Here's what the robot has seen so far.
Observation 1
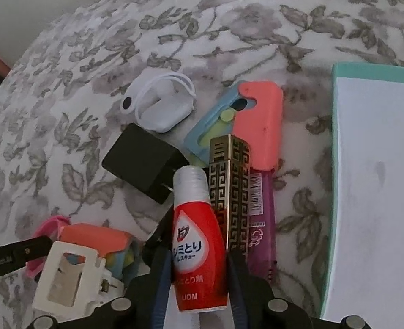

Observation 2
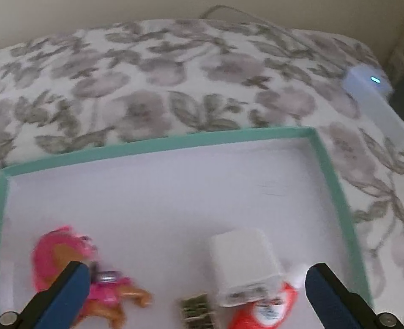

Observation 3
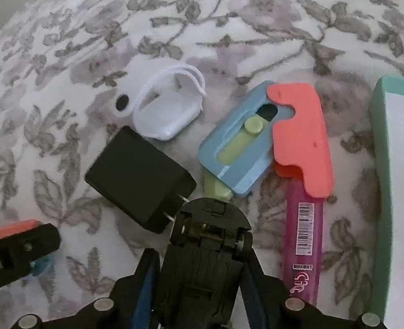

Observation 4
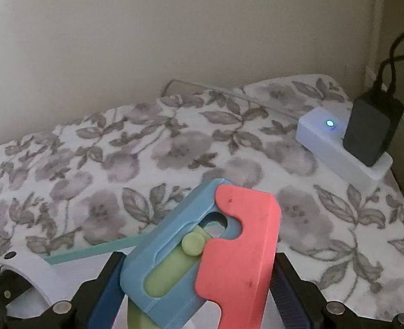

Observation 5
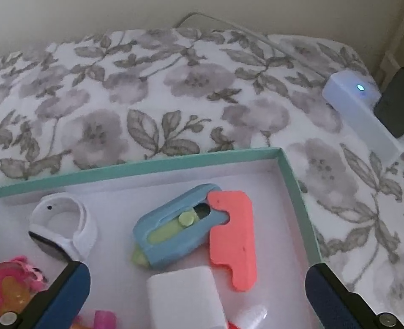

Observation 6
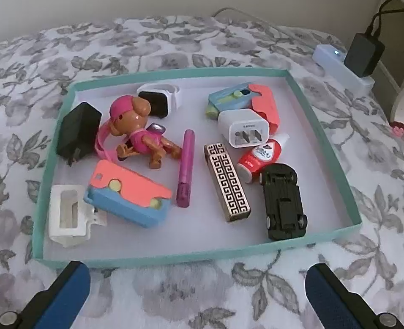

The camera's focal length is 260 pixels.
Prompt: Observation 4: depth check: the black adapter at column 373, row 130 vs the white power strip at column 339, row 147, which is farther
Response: The white power strip sits farther back.

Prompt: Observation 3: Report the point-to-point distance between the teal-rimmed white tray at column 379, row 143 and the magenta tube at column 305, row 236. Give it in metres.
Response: Just about 0.067 meters.

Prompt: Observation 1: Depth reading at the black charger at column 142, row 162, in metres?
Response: Estimated at 0.176 meters.

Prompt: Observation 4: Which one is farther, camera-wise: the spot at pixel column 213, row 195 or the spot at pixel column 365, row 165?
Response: the spot at pixel column 365, row 165

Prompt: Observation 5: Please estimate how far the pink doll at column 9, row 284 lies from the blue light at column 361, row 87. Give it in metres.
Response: That's roughly 0.353 meters.

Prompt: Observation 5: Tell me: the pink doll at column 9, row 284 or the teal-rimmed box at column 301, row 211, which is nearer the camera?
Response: The pink doll is nearer.

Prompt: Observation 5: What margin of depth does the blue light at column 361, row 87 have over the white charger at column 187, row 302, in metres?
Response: I'd say 0.112 meters.

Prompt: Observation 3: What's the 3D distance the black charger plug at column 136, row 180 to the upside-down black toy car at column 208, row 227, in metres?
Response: That's roughly 0.048 meters.

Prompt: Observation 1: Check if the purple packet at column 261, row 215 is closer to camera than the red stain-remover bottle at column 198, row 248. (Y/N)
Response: N

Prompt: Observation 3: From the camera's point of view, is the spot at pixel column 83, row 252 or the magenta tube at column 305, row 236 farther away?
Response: The spot at pixel column 83, row 252 lies farther out.

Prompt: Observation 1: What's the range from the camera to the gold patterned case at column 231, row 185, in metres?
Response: Estimated at 0.138 meters.

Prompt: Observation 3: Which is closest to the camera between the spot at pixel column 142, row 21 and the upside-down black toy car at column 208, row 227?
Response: The upside-down black toy car at column 208, row 227 is the nearer one.

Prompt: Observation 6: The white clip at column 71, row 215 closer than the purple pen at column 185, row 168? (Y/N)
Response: Y

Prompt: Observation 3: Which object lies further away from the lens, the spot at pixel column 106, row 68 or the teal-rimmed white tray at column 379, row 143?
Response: The spot at pixel column 106, row 68, by depth.

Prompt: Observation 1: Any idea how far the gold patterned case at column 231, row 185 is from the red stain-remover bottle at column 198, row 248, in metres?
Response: It's about 0.042 meters.

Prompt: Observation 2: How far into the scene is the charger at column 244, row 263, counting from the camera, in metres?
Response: Approximately 0.146 meters.

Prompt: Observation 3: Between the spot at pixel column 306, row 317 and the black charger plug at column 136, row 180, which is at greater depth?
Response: That would be the black charger plug at column 136, row 180.

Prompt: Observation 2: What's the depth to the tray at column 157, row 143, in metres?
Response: Roughly 0.205 meters from the viewpoint.

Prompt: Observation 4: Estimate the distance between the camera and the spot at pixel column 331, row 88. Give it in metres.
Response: The spot at pixel column 331, row 88 sits about 0.354 meters away.

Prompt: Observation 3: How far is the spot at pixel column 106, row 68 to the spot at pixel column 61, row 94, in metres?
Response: 0.056 meters

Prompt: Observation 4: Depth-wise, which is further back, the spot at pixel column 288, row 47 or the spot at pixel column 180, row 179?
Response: The spot at pixel column 288, row 47 is the more distant one.

